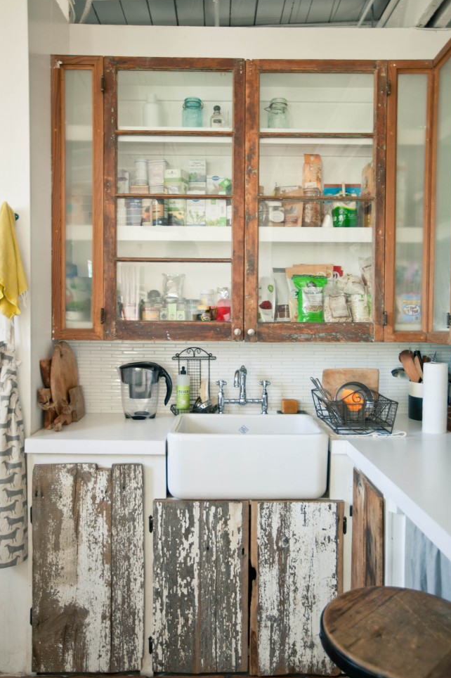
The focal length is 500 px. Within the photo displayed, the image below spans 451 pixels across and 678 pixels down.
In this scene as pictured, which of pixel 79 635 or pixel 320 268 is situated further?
pixel 320 268

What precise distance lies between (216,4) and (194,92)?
0.50m

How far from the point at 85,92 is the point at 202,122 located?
55 cm

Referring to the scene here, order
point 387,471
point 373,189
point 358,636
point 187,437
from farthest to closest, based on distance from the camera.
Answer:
point 373,189, point 187,437, point 387,471, point 358,636

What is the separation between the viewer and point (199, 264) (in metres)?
2.33

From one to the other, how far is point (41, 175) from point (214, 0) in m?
1.23

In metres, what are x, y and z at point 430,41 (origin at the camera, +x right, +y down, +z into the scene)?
(0.97, -1.41, 2.35)

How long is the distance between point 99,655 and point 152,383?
3.78ft

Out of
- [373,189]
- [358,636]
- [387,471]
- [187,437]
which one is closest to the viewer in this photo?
[358,636]

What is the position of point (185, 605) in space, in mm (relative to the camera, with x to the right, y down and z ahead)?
(-158, 1061, 1979)

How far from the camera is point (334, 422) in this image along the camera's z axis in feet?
7.26

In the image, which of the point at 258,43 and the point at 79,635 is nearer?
the point at 79,635

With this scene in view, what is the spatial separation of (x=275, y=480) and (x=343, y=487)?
0.29 meters

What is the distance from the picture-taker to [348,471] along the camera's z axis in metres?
2.01

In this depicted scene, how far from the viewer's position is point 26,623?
6.69 feet

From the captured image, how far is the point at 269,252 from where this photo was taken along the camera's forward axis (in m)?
2.31

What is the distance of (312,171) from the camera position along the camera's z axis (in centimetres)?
235

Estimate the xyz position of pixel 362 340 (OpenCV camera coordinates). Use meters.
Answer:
(0.63, 0.01, 2.28)

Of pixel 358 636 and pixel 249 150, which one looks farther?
pixel 249 150

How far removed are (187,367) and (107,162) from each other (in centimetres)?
105

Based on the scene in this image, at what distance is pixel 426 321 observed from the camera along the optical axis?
228 cm

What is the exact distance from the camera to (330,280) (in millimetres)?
2366

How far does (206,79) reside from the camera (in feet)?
7.54
